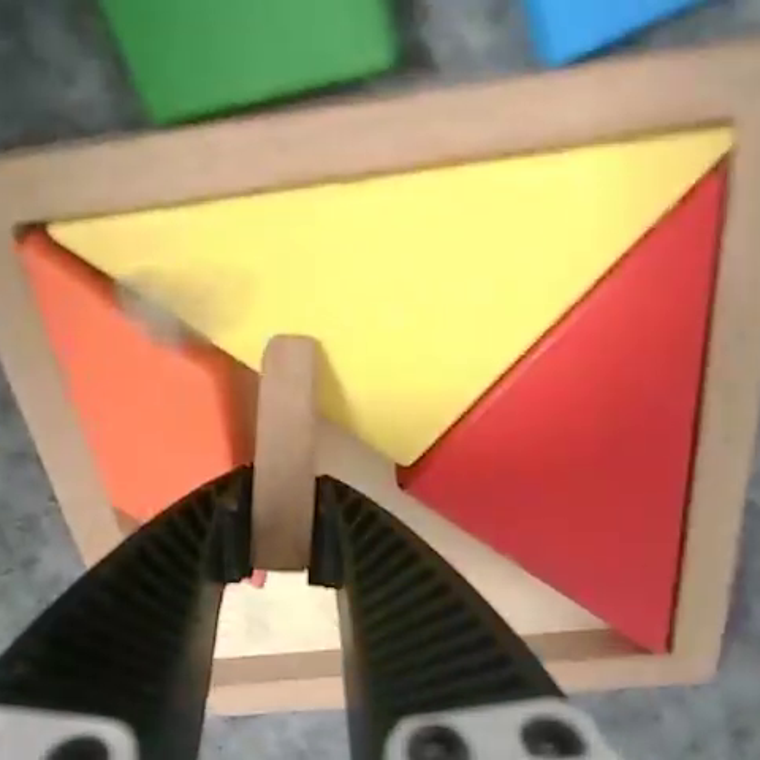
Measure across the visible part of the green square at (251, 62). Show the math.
Physical size: about 3.7 cm
Endpoints: (124, 62), (395, 62)
Apparent size = 395 - 124 = 271 px
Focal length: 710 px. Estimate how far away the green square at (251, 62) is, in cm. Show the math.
Distance from the camera = focal length * physical size / apparent size = 710 * 3.7 / 271 = 9.7 cm
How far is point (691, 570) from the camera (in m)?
0.14
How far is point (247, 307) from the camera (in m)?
0.12
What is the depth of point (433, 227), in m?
0.11
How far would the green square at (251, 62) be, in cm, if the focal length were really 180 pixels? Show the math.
Distance from the camera = focal length * physical size / apparent size = 180 * 3.7 / 271 = 2.5 cm
